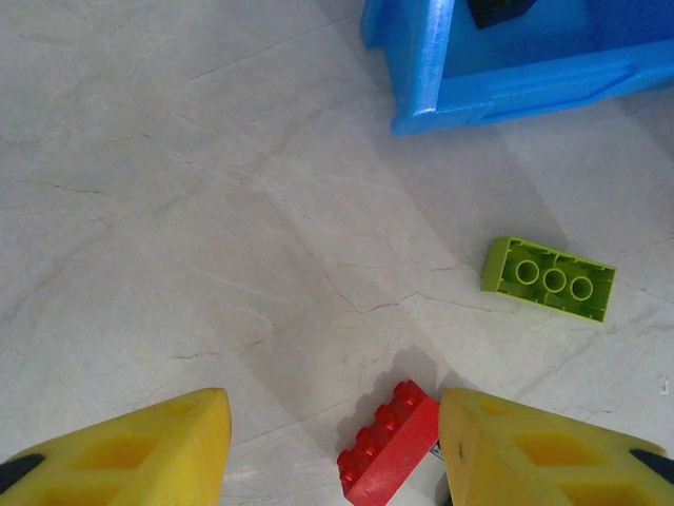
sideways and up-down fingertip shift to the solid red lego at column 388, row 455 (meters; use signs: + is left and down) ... (-0.03, 0.10)
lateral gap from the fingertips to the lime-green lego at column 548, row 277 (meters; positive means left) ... -0.12
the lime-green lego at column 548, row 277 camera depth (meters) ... 0.23
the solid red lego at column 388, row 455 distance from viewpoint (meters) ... 0.20
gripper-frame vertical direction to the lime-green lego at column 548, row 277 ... down
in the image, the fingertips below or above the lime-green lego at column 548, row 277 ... below
